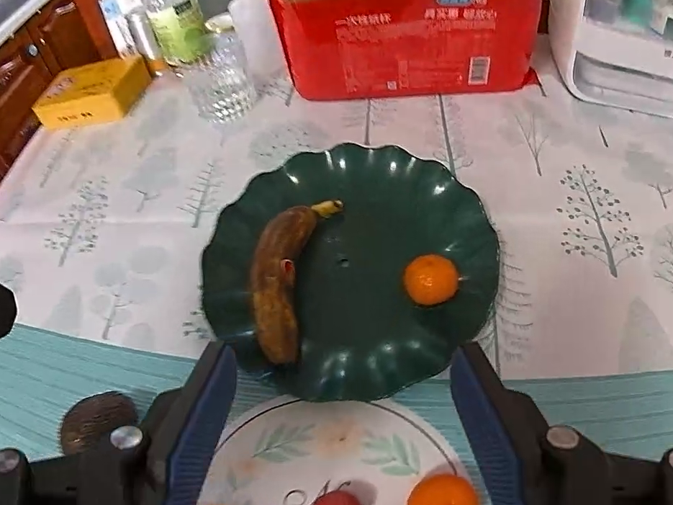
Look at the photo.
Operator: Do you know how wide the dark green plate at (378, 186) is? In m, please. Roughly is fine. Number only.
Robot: 0.24
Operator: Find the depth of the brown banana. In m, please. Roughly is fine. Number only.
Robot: 0.33
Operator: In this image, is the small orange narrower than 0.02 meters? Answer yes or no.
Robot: no
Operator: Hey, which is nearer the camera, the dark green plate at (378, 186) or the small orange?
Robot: small orange
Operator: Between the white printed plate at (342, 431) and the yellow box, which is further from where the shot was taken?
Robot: yellow box
